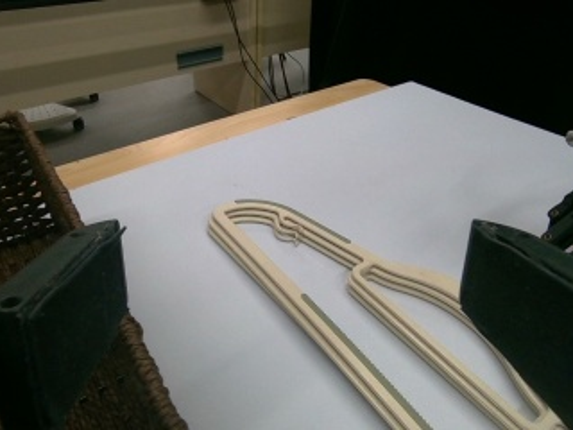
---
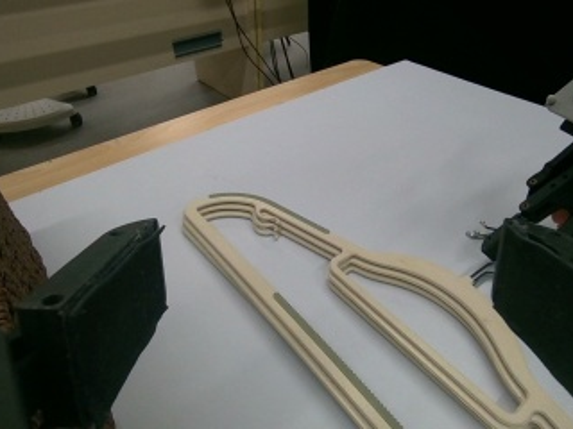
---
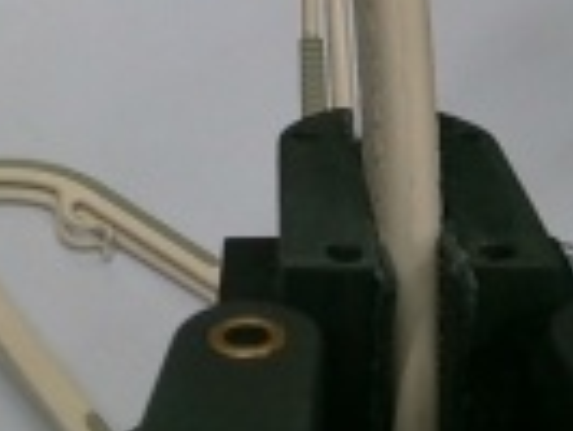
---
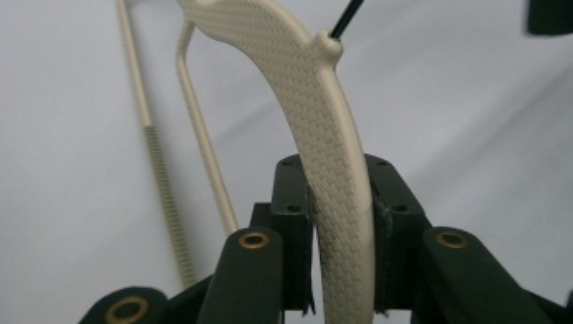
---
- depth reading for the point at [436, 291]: 0.063 m
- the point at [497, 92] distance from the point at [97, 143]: 0.242 m
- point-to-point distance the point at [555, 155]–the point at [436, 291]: 0.186 m
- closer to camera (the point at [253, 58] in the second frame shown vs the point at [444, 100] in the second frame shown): the point at [444, 100] in the second frame shown
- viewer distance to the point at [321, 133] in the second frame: 0.484 m
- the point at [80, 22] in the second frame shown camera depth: 1.241 m
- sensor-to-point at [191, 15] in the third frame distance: 0.484 m
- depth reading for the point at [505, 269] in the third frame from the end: 0.092 m
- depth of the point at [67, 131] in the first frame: 1.757 m
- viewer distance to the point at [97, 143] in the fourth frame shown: 0.206 m
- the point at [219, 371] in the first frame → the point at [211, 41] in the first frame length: 1.554 m
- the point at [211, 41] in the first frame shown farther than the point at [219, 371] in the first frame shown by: 1.300 m
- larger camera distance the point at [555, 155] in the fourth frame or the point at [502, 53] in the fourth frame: the point at [502, 53] in the fourth frame
